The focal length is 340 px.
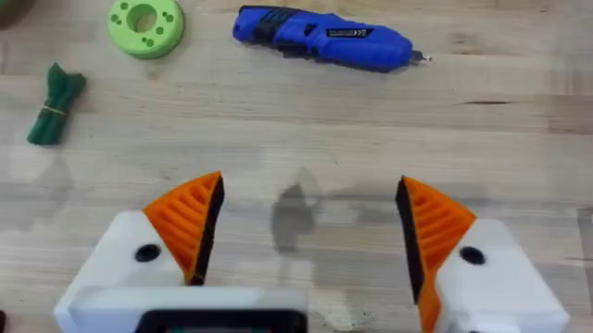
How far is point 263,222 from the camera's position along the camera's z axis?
396 mm

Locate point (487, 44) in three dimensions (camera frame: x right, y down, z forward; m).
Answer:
(0.223, -0.139, 0.403)

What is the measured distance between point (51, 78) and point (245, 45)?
23.3cm

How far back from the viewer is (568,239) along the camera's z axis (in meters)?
0.37

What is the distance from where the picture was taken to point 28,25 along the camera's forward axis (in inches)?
17.45

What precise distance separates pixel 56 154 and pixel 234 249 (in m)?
0.25

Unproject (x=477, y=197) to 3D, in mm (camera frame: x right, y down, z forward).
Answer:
(200, 41, 384)

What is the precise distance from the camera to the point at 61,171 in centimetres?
41.9

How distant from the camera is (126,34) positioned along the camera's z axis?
1.346 ft

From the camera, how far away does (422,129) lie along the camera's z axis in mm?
396

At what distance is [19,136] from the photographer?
427 mm

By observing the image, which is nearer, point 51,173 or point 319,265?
point 319,265

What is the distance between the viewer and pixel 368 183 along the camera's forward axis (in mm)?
393

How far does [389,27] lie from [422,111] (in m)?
0.11

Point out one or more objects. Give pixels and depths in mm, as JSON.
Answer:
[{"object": "blue screwdriver", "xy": [319, 37], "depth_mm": 371}]

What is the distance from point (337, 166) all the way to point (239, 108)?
138mm
